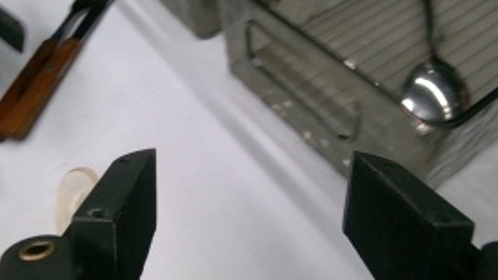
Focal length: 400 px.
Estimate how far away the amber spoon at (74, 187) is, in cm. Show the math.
Real size ≈ 3.5 cm
Endpoints: (55, 217), (88, 167)
Size in pixels = √((88 − 55)² + (217 − 167)²) = 60 px
Distance = focal length × real size / size in pixels = 400 × 3.5 / 60 = 23.3 cm
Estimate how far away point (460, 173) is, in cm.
21.0
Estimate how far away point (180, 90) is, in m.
0.275
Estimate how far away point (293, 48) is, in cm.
18.9
